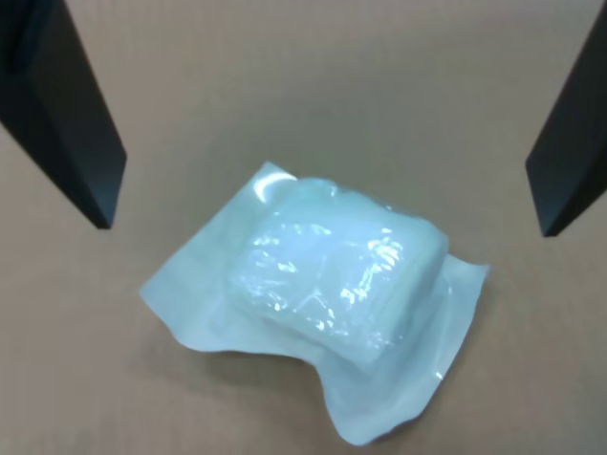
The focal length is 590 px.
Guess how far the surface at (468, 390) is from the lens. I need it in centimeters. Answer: 17.0 cm
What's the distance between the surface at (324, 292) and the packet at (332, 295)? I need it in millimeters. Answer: 2 mm
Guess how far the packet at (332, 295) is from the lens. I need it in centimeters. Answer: 15.2 cm
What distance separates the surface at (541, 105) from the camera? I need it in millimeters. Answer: 227 mm
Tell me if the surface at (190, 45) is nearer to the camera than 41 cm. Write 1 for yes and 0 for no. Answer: 1
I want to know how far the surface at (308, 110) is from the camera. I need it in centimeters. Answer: 22.8 cm
